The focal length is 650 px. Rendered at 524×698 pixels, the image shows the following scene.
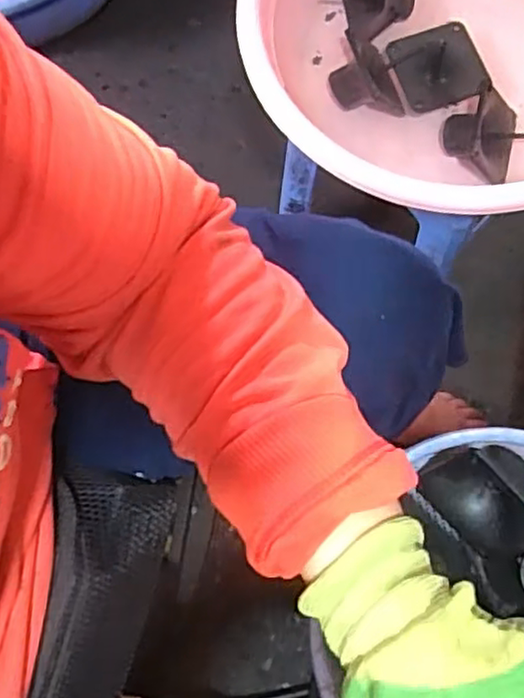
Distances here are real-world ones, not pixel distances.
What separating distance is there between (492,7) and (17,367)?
0.674m

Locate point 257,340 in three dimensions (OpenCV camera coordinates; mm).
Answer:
(-1, -5, 287)

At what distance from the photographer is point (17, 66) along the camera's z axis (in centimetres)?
21.0

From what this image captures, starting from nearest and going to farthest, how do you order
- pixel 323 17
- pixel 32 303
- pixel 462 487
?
pixel 32 303 → pixel 462 487 → pixel 323 17

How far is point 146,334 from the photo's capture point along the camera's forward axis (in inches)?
11.87

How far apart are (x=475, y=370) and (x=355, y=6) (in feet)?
2.448

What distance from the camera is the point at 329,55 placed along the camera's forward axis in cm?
68.9

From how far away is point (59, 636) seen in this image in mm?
369

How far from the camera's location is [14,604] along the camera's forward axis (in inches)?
12.92

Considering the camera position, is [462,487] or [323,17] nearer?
[462,487]

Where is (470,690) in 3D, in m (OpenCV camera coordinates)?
(0.067, 0.107, 0.211)

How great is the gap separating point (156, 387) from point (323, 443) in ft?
0.300

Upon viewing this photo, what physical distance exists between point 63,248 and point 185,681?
97.3 cm

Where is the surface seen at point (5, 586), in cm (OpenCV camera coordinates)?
(-11.4, 10.5, 31.7)

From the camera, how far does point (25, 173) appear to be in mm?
210

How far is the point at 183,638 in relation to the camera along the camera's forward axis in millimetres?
1075

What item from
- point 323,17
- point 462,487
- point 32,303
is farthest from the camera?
point 323,17

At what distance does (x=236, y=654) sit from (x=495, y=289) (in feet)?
2.419

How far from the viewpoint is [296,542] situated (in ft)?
0.835

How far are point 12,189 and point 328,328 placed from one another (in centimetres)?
15.8

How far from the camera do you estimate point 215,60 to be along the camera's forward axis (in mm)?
1210

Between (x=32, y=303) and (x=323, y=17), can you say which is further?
(x=323, y=17)
